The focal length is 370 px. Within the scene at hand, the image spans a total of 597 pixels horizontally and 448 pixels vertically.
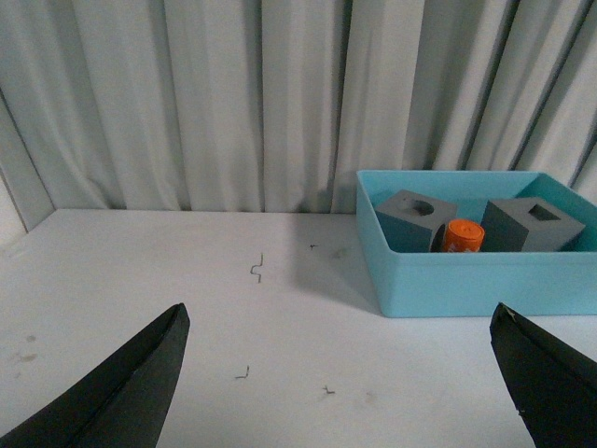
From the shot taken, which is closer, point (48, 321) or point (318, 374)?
point (318, 374)

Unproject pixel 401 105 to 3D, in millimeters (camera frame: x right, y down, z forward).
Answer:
(156, -187, 562)

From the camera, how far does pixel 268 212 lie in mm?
685

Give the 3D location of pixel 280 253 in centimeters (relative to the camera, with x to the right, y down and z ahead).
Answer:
(-2.8, 3.7, 57.7)

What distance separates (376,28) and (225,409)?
19.40 inches

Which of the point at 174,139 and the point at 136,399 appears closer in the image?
the point at 136,399

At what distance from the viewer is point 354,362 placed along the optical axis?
1.341 ft

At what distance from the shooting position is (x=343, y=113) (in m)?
0.565

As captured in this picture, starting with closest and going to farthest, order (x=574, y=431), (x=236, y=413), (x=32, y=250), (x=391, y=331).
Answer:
1. (x=574, y=431)
2. (x=236, y=413)
3. (x=391, y=331)
4. (x=32, y=250)

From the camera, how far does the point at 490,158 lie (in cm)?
61.4

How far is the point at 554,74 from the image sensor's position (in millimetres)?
557

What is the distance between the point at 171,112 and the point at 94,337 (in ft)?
1.135

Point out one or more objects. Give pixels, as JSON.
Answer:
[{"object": "blue box", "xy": [466, 285]}]

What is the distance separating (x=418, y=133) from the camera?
2.006 ft

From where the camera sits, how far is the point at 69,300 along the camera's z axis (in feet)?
1.595

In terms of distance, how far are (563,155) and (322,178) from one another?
0.408m

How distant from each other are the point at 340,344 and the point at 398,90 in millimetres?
372

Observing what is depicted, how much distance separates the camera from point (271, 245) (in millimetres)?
594
